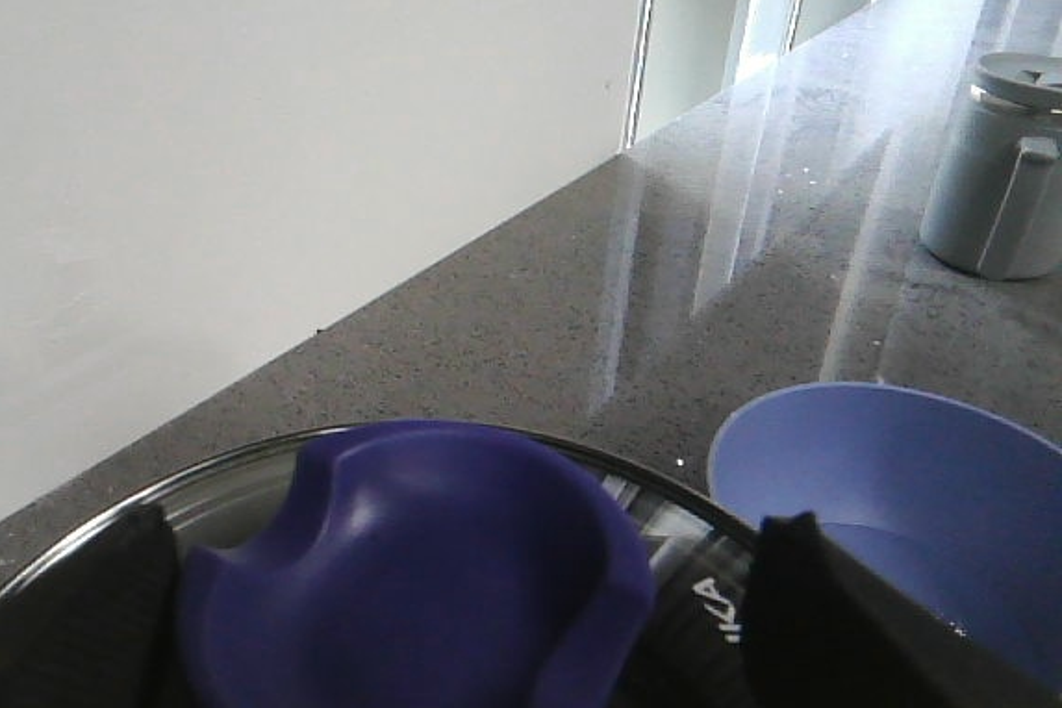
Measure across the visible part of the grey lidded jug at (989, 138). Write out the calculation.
True span ≈ 14.2 cm
Endpoints: (989, 54), (989, 278)
Apparent span = 278 − 54 = 224 px
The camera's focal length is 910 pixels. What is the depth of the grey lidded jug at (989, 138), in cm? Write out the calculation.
Distance from the camera = focal length × true span / apparent span = 910 × 14.2 / 224 = 57.7 cm
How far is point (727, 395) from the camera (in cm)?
47.9
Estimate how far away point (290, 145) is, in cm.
44.3
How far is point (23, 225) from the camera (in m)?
0.344
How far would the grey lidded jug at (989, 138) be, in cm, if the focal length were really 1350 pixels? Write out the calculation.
Distance from the camera = focal length × true span / apparent span = 1350 × 14.2 / 224 = 85.6 cm
